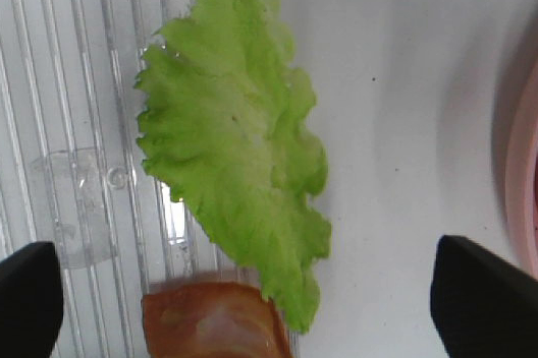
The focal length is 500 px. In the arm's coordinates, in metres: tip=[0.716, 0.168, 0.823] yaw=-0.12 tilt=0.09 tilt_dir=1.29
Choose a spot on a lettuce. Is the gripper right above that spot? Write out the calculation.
Lettuce: at (226, 139)
Going straight down, the gripper lands at: (240, 183)
Error right in the image ≈ -0.005 m
Error up in the image ≈ 0.014 m
Image right, in the arm's axes = (cos(yaw), sin(yaw)) = (cos(-0.12), sin(-0.12)) = (0.993, -0.120)
Image up, in the arm's axes = (-sin(yaw), cos(yaw)) = (0.120, 0.993)
Move = error right × image right + error up × image up = -0.005 × (0.993, -0.120) + 0.014 × (0.120, 0.993) = (-0.003, 0.015) m
Target = tip + move = (0.716, 0.168) + (-0.003, 0.015) = (0.713, 0.183) m
Distance to move = √((-0.003)² + 0.015²) = 0.015 m
Lined up (within 0.02 m)? 0.015 < 0.02, so yes
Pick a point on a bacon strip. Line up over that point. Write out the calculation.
Bacon strip: at (213, 322)
Going straight down, the gripper lands at: (240, 183)
Error right in the image ≈ -0.009 m
Error up in the image ≈ -0.072 m
Image right, in the arm's axes = (cos(yaw), sin(yaw)) = (cos(-0.12), sin(-0.12)) = (0.993, -0.120)
Image up, in the arm's axes = (-sin(yaw), cos(yaw)) = (0.120, 0.993)
Move = error right × image right + error up × image up = -0.009 × (0.993, -0.120) + (-0.072) × (0.120, 0.993) = (-0.018, -0.070) m
Target = tip + move = (0.716, 0.168) + (-0.018, -0.070) = (0.698, 0.098) m
Distance to move = √((-0.018)² + (-0.070)²) = 0.072 m
Lined up already (within 0.02 m)? 0.072 ≥ 0.02, so no
